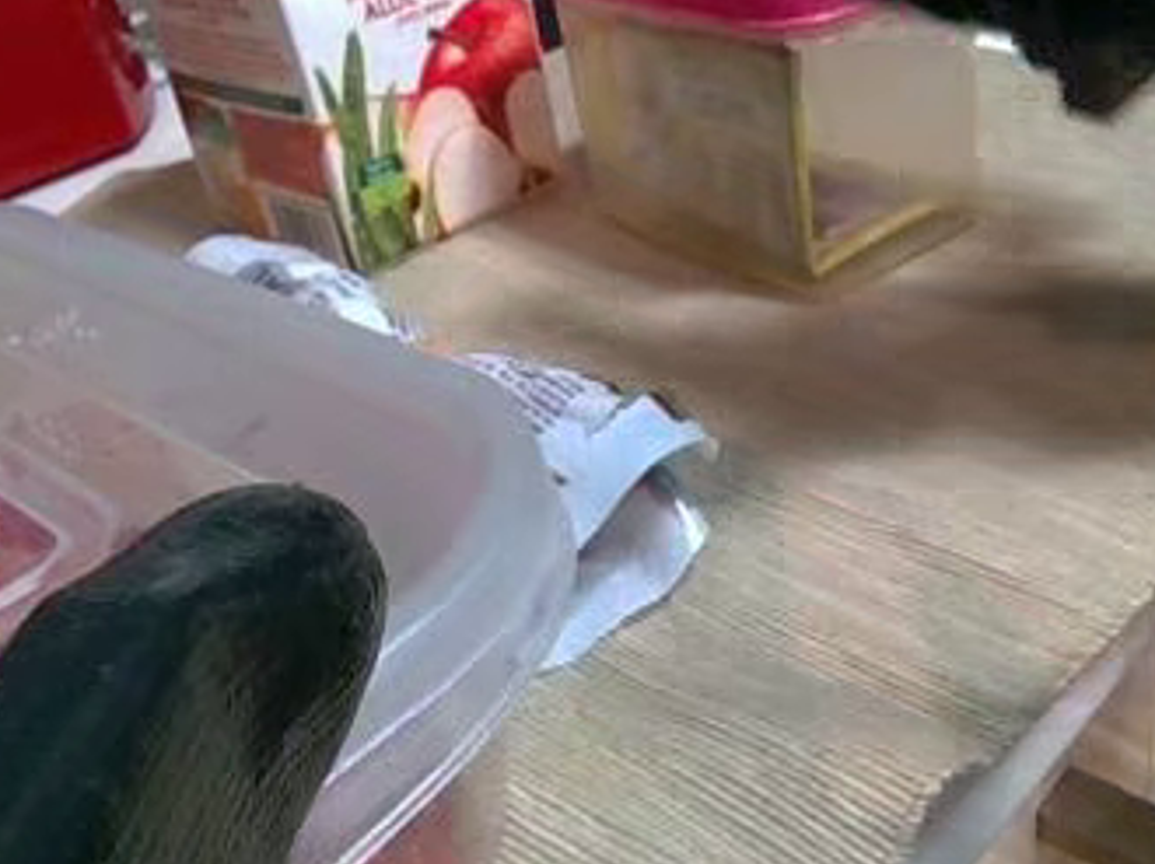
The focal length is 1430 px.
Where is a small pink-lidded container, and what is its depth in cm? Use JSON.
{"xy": [782, 124], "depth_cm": 27.1}
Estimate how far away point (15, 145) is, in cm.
41.0
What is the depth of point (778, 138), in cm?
27.4
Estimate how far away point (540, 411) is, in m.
0.213
